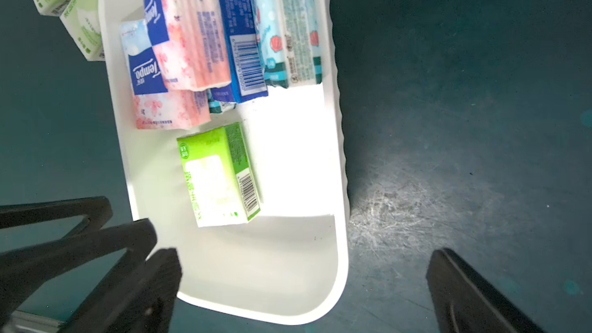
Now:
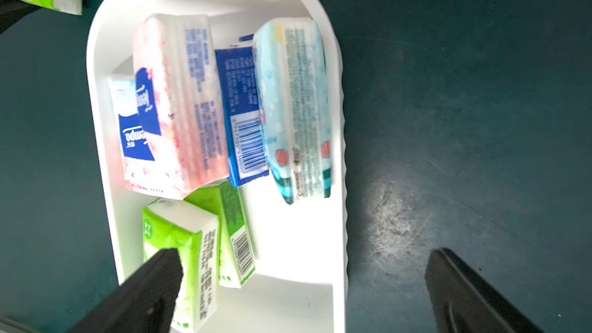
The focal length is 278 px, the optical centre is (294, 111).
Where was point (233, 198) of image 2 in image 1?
[237, 140]
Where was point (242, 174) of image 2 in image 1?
[243, 92]
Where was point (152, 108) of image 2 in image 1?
[160, 16]
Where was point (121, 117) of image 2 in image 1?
[131, 57]
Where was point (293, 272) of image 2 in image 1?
[297, 209]
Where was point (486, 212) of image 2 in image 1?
[470, 117]
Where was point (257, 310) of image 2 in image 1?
[264, 249]
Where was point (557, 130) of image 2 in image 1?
[525, 28]
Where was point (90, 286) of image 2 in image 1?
[102, 260]
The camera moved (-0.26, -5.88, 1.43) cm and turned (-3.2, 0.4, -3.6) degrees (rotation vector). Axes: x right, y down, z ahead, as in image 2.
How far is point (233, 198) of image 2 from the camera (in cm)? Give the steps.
Same point in image 1: (237, 140)
Lens distortion: small
With the camera's turn undone = (237, 140) rotated by (3.2, -0.4, 3.6) degrees = (234, 121)
Shift in y = 121 - 198 = -77 px
Pixels from centre = 121 - 111 = 10 px
Depth = (focal length × move down - pixels from centre × move ahead) / shift = (278 × (-5.88) - 10 × 1.43) / (-77) = (-1634.64 - 14.3) / (-77) = -1648.94 / (-77) = 21.4 cm
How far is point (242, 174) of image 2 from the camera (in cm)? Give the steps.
Same point in image 1: (243, 92)
Lens distortion: small
With the camera's turn undone = (243, 92) rotated by (3.2, -0.4, 3.6) degrees = (242, 73)
Shift in y = 73 - 174 = -101 px
Pixels from centre = 73 - 111 = -38 px
Depth = (focal length × move down - pixels from centre × move ahead) / shift = (278 × (-5.88) - (-38) × 1.43) / (-101) = (-1634.64 - (-54.34)) / (-101) = -1580.3 / (-101) = 15.6 cm
